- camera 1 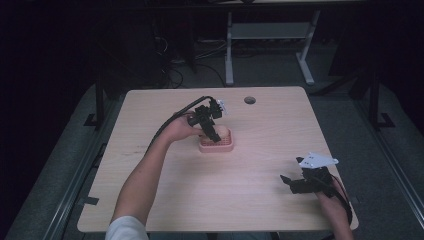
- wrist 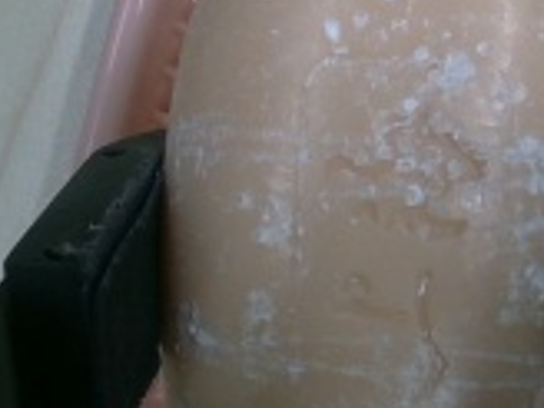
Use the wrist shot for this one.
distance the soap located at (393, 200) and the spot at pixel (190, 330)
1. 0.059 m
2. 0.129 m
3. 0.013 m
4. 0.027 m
4. 0.027 m
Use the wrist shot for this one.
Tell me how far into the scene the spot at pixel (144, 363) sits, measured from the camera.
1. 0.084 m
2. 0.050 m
1. 0.084 m
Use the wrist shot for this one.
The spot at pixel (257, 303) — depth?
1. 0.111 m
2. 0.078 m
2. 0.078 m
